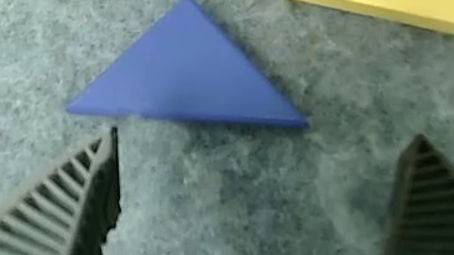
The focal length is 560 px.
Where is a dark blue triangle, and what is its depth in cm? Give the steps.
Location: (183, 72)
Edge pixels: (187, 119), (193, 0)
Size in the image = √((193 − 187)² + (119 − 0)²) = 119 px
True size ≈ 3.3 cm
Depth = focal length × true size / size in the image = 560 × 3.3 / 119 = 15.5 cm
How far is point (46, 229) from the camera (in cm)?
9.5
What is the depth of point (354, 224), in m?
0.14
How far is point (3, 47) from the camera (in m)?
0.18
